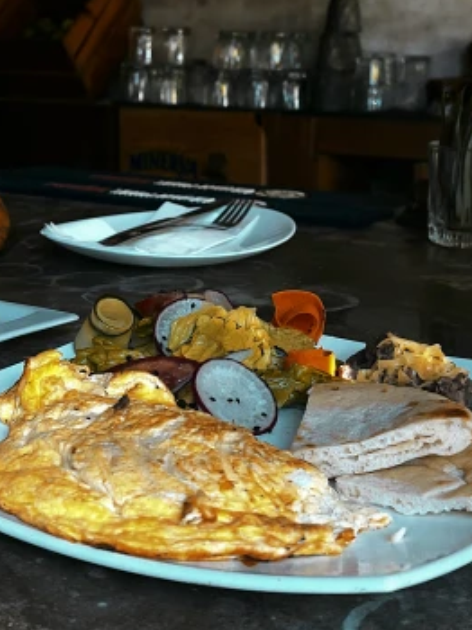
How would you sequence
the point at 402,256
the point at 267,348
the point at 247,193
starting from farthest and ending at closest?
1. the point at 247,193
2. the point at 402,256
3. the point at 267,348

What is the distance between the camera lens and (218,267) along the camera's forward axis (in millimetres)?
1358

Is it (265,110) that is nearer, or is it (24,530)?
(24,530)

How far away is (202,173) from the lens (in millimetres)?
4090

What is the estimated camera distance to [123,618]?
0.55 meters

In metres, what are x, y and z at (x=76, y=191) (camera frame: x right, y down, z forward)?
(-0.28, -0.22, 1.83)

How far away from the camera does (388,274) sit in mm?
1332

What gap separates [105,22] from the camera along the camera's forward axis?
440cm

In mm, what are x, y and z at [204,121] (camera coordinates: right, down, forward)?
(-123, -759, 4017)

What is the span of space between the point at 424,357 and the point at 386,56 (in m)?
3.38

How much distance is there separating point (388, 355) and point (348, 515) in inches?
9.7

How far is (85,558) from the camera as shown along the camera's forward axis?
0.56 m

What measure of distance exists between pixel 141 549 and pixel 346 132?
3341mm

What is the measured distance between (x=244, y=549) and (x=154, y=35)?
13.2 ft

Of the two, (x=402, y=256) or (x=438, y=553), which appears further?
(x=402, y=256)

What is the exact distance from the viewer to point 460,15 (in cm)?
400

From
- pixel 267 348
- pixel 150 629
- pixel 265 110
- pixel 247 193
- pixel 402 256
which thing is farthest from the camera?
pixel 265 110

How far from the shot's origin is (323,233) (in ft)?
5.26

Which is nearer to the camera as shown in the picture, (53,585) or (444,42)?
(53,585)

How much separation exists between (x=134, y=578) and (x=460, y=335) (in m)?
0.58

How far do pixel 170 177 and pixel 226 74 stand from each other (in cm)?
210

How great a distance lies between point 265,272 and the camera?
4.37 feet

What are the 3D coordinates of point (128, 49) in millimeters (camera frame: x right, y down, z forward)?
(-475, -1180, 4506)
